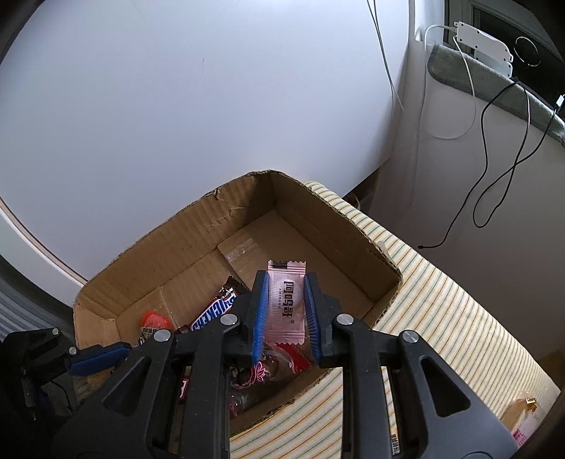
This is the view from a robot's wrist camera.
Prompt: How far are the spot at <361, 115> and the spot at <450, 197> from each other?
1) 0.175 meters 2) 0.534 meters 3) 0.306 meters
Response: 3

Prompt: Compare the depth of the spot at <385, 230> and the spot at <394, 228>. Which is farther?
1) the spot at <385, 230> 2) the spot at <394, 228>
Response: 2

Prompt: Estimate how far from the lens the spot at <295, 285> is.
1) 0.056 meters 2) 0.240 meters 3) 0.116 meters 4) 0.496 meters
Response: 3

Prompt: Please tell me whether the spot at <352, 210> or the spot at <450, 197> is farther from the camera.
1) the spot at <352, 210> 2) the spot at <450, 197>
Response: 2

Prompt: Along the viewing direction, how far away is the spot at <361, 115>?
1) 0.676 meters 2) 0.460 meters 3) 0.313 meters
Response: 3

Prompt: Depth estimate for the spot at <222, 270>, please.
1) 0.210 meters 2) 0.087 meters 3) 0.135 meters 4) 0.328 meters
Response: 1

